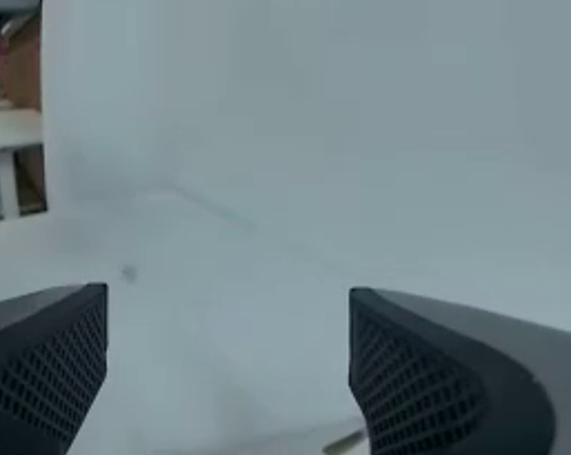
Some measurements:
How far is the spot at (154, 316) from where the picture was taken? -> 37.5 centimeters
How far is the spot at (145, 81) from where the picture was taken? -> 71.5 centimeters
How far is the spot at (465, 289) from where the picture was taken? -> 39.7 centimeters
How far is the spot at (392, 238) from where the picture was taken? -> 44.2 centimeters
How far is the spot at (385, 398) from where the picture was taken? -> 8.6 centimeters
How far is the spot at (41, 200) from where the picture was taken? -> 196.7 centimeters
